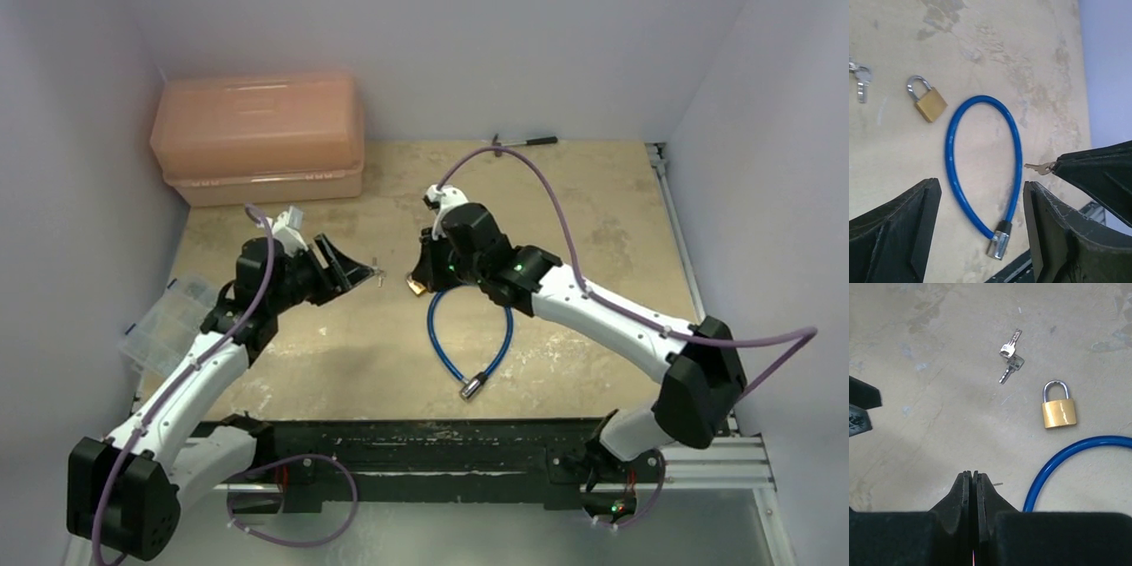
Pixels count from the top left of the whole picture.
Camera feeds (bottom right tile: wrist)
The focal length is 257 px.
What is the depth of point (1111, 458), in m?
0.287
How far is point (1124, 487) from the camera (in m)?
0.280
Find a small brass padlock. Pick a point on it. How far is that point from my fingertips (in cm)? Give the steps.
Where the fingertips would meet: at (974, 473), depth ≈ 14.8 cm
Small brass padlock: at (1059, 411), depth ≈ 29.7 cm
Forward = object depth - fingertip depth = 29.7 - 14.8 = 14.9 cm
Right of the fingertips ≈ 9.7 cm
Down from the fingertips ≈ -4.5 cm
Total distance = √(forward² + right² + down²) = √(14.9² + 9.7² + (-4.5)²) = 18.3 cm
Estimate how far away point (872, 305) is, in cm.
42.6
